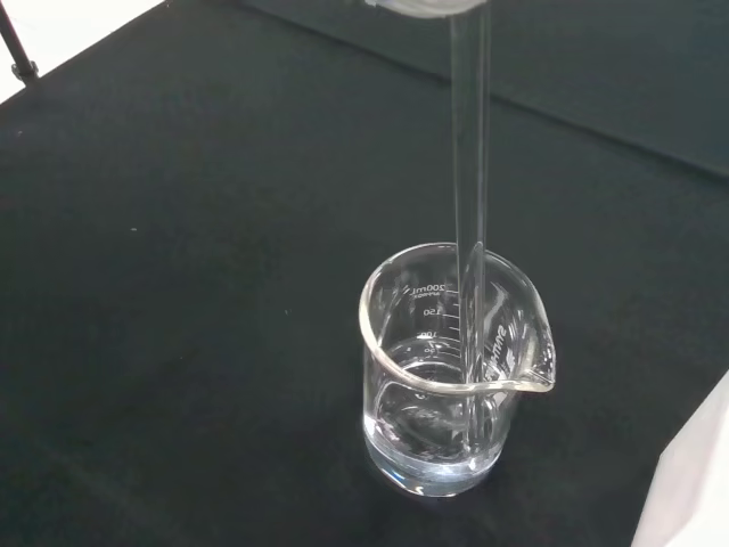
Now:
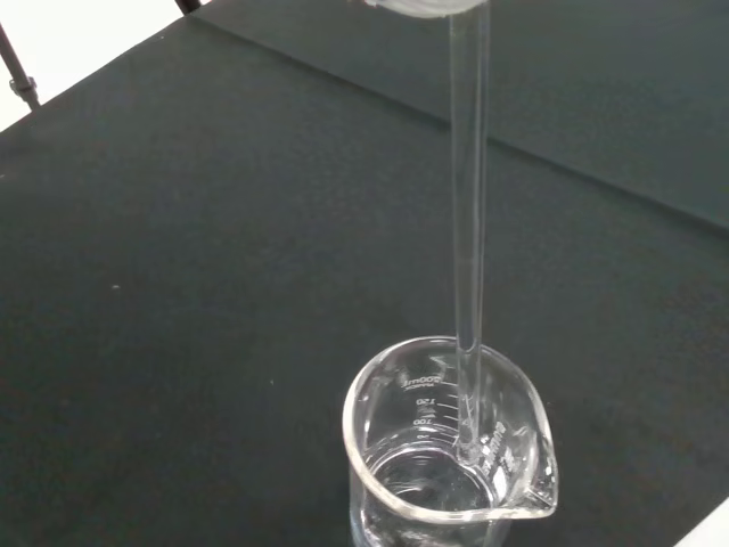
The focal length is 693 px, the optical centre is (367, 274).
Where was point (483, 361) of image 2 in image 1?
[485, 264]
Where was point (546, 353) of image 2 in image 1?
[542, 283]
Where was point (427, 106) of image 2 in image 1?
[425, 65]
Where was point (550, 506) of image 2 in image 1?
[550, 383]
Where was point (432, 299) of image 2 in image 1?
[434, 237]
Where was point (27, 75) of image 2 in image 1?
[29, 59]
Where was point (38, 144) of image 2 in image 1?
[53, 102]
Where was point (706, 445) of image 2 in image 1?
[692, 360]
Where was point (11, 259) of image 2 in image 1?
[33, 205]
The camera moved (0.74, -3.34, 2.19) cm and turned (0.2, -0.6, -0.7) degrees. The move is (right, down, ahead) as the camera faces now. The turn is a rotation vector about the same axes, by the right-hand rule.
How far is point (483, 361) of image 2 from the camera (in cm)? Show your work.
In image 1: (485, 264)
Lens distortion: small
Corrected for the turn = (485, 264) rotated by (-0.2, 0.6, 0.7) degrees = (493, 268)
Disparity in y = 268 − 361 = -93 px
Pixels from centre = 268 − 274 = -6 px
Depth = (focal length × move down − pixels from centre × move ahead) ÷ disparity = (693 × (-3.34) − (-6) × 2.19) ÷ (-93) = (-2314.62 − (-13.14)) ÷ (-93) = -2301.48 ÷ (-93) = 24.7 cm
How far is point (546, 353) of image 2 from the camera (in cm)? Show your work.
In image 1: (542, 283)
Lens distortion: small
Corrected for the turn = (542, 283) rotated by (-0.2, 0.6, 0.7) degrees = (550, 288)
Disparity in y = 288 − 353 = -65 px
Pixels from centre = 288 − 274 = 14 px
Depth = (focal length × move down − pixels from centre × move ahead) ÷ disparity = (693 × (-3.34) − 14 × 2.19) ÷ (-65) = (-2314.62 − 30.66) ÷ (-65) = -2345.28 ÷ (-65) = 36.1 cm
